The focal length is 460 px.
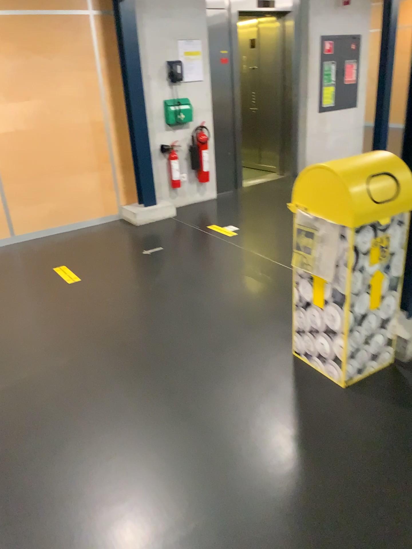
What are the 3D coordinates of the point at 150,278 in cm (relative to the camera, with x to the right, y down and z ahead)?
(-43, 8, 358)

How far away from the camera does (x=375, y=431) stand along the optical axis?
1.96 metres

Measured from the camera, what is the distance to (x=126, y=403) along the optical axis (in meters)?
2.23

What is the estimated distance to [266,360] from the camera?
2.49 metres

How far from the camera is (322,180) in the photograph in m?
2.00

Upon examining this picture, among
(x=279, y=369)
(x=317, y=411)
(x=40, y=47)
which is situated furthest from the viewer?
(x=40, y=47)

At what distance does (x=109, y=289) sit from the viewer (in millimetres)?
3453

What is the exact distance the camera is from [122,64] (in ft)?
15.3

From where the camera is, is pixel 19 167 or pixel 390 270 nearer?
pixel 390 270

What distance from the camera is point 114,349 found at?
2686 millimetres

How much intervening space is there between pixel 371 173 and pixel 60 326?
2105mm

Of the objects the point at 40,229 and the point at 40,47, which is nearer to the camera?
the point at 40,47

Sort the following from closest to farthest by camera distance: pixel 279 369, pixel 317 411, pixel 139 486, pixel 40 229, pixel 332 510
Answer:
pixel 332 510, pixel 139 486, pixel 317 411, pixel 279 369, pixel 40 229

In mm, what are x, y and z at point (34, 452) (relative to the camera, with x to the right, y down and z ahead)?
(-735, 792, 1959)

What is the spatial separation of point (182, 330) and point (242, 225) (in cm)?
201

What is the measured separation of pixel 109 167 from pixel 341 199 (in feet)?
11.6

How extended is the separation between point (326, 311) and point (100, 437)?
3.91ft

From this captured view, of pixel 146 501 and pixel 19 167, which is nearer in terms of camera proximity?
pixel 146 501

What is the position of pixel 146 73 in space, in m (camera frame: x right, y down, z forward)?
(-0.62, -2.06, 4.78)

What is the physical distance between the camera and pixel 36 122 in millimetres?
4398

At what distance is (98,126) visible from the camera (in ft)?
15.6

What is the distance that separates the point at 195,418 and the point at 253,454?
336 millimetres

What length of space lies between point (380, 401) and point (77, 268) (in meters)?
2.65
